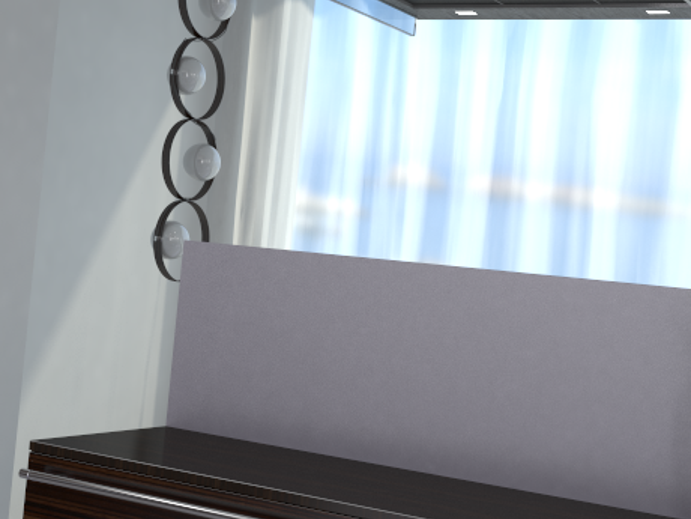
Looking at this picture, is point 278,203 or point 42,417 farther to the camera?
point 278,203

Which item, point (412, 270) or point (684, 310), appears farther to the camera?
point (412, 270)

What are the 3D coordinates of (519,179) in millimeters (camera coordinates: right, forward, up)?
(777, 5962, 357)

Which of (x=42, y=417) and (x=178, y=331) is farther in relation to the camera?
(x=42, y=417)

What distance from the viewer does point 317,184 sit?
6437 mm

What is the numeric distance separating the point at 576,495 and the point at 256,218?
4067mm

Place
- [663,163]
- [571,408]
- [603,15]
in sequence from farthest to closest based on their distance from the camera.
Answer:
[663,163] > [603,15] > [571,408]

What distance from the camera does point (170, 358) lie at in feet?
21.9

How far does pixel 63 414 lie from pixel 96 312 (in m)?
0.49

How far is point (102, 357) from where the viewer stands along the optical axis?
621cm

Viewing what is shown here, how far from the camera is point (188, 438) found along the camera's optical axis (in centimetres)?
302

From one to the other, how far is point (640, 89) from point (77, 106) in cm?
246

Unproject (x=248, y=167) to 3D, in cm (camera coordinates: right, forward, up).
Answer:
(-48, 660, 45)

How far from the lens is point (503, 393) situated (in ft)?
9.12

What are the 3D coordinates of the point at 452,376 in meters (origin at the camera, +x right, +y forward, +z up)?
(0.23, 2.84, -0.25)

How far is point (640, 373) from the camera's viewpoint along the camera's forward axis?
8.67 feet

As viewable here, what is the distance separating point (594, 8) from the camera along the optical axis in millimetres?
3589

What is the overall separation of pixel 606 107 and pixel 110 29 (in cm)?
225

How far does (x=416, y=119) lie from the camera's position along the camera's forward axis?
6184mm

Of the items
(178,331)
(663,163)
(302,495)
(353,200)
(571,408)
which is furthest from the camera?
(353,200)

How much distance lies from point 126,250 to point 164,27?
109 cm

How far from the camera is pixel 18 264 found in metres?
4.43

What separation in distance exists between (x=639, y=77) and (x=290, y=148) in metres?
1.77
